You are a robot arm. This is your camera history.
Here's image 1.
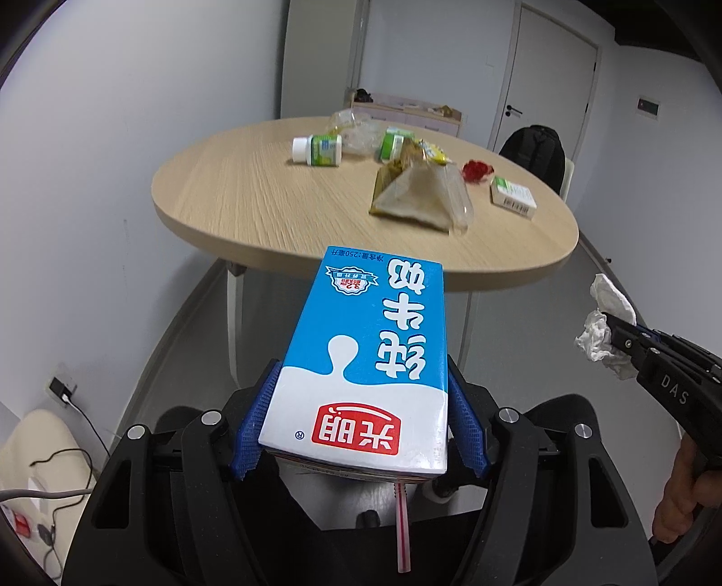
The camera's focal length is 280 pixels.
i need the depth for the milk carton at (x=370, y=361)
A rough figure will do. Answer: 102 millimetres
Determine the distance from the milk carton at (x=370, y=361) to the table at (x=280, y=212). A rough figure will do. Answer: 191 millimetres
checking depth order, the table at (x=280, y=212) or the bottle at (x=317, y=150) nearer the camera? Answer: the table
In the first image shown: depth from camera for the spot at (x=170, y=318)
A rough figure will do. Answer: 912 millimetres
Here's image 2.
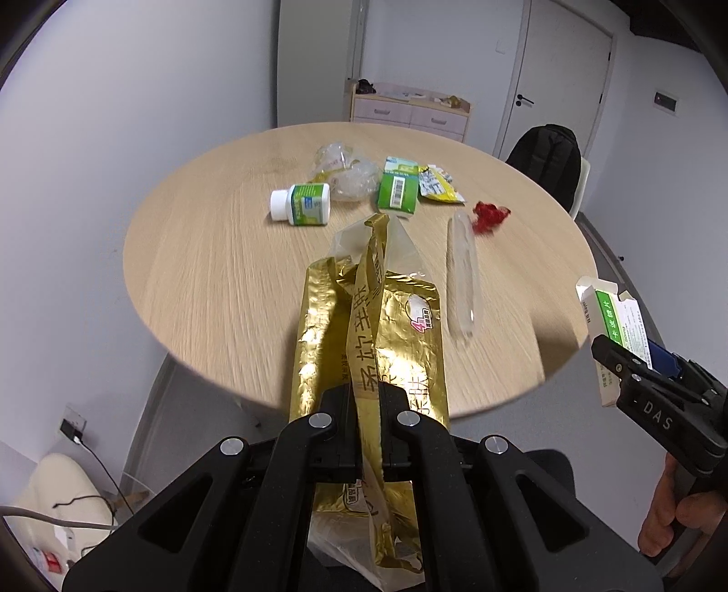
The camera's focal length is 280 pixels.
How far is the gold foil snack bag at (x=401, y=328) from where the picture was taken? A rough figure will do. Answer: 157 millimetres
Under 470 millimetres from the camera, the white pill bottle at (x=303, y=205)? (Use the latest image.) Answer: yes
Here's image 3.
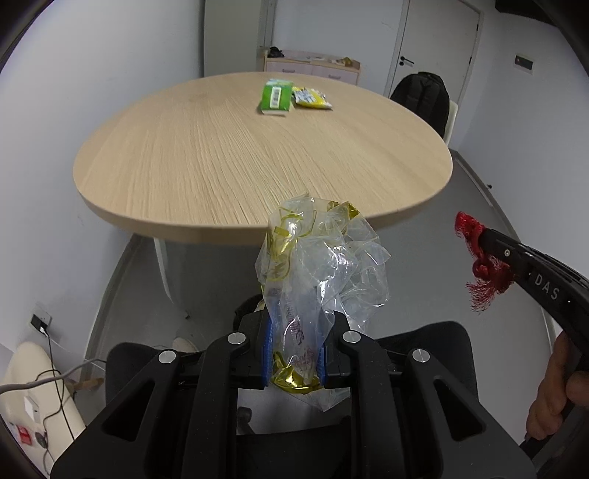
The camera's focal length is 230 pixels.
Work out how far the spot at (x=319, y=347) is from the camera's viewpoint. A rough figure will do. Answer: 81 millimetres
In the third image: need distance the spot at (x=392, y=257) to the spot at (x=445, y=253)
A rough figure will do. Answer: 427 millimetres
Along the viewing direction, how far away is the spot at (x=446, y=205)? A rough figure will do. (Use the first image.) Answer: 229 millimetres
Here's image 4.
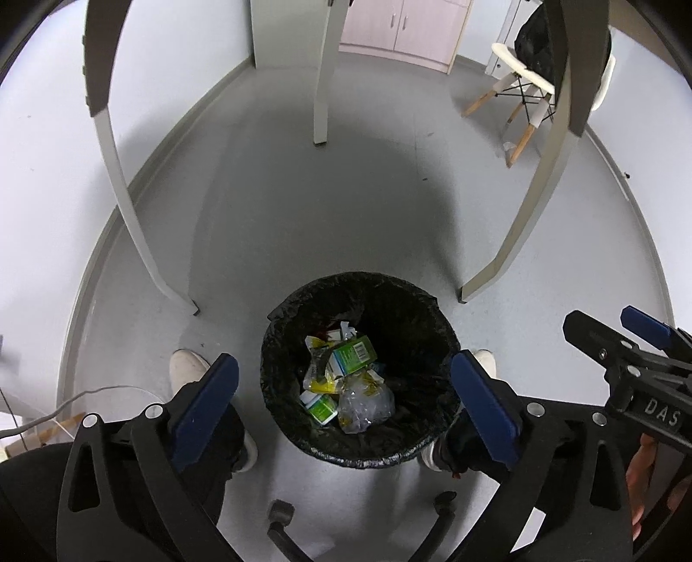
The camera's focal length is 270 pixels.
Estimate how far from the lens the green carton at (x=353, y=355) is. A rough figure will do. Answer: 421 millimetres
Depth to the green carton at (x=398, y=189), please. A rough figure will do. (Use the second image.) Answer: 325 millimetres
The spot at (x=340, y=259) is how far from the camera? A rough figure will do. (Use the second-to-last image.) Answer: 91 millimetres
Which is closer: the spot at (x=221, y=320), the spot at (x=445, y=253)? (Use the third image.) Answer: the spot at (x=221, y=320)
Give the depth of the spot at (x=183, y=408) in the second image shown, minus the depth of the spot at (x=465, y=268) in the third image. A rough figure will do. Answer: -295 millimetres
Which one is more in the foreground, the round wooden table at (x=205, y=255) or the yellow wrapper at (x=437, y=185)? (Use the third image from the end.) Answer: the round wooden table
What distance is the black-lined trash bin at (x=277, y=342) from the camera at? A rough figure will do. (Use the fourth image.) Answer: 310 millimetres
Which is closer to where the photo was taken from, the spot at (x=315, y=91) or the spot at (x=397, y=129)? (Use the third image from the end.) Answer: the spot at (x=397, y=129)
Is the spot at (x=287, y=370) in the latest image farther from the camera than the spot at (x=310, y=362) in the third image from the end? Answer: yes
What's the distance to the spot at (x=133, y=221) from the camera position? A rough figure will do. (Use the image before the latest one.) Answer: 164 millimetres
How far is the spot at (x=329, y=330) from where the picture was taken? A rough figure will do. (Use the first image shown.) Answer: 109 millimetres
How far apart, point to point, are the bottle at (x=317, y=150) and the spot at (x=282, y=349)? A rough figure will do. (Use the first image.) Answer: 799 millimetres
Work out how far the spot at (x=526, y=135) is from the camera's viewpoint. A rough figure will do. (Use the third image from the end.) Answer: 884 millimetres
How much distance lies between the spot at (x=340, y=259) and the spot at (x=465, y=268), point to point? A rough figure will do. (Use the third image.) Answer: 1480 millimetres
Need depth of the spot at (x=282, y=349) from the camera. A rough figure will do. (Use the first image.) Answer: 991 millimetres
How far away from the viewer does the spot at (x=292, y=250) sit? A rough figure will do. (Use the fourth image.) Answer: 644 millimetres
